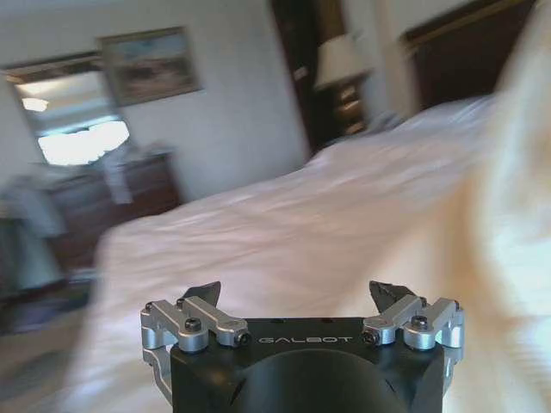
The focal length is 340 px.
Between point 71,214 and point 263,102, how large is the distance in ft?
7.324

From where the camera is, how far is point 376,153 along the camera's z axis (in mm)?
1412

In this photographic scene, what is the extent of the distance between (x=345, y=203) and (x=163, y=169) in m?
2.364

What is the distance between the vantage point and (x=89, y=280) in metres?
2.784

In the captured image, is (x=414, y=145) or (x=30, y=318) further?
(x=30, y=318)

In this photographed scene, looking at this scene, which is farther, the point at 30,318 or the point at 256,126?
the point at 256,126

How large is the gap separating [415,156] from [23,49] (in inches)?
130.68

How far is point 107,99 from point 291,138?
195.5cm

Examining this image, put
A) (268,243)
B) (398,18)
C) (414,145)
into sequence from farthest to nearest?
(398,18) → (414,145) → (268,243)

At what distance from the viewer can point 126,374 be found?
476 mm

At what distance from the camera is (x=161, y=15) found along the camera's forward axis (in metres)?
3.255

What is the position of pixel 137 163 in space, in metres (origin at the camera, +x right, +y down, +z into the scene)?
(-1.182, -0.408, 2.865)

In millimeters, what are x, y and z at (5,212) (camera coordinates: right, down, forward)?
(-1887, 7, 2339)

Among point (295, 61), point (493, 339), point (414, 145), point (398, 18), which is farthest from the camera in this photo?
point (295, 61)

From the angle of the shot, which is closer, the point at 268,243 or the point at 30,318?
the point at 268,243

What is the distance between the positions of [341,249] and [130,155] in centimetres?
273.0

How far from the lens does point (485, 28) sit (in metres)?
1.809

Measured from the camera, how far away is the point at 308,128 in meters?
3.912

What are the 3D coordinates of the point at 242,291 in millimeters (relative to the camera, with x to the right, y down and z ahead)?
(-61, 141, 597)

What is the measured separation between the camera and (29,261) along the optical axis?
3003 mm

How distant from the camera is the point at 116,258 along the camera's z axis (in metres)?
1.068

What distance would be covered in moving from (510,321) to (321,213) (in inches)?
22.82

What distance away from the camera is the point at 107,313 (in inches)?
26.40
